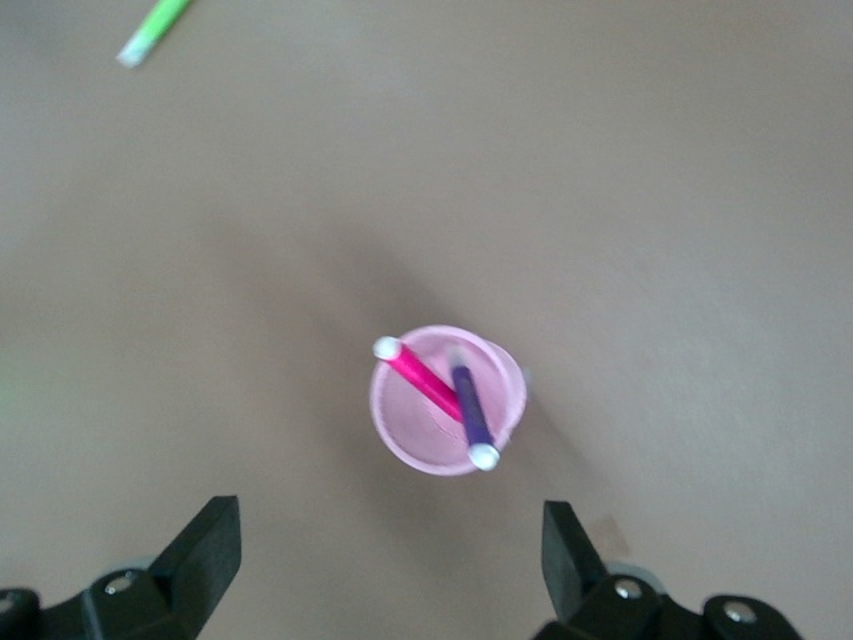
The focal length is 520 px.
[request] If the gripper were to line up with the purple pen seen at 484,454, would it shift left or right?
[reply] right
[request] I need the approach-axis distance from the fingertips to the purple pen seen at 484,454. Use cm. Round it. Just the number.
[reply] 12
